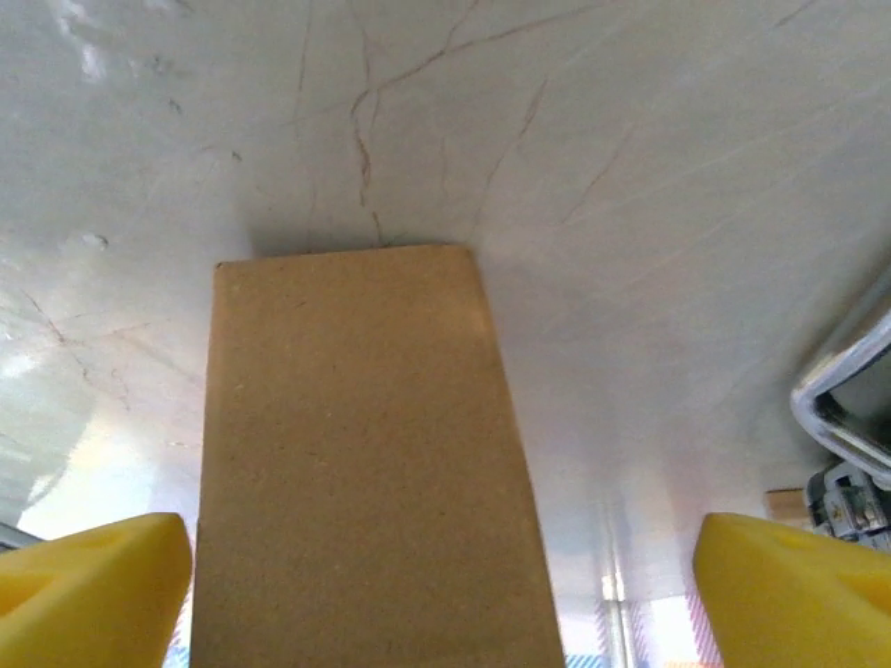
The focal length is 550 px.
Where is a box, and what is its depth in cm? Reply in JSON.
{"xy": [369, 536], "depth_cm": 7.9}
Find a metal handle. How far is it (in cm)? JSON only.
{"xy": [861, 340], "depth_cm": 12.6}
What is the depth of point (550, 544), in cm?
41.4
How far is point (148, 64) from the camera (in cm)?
7.8
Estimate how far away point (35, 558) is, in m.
0.07
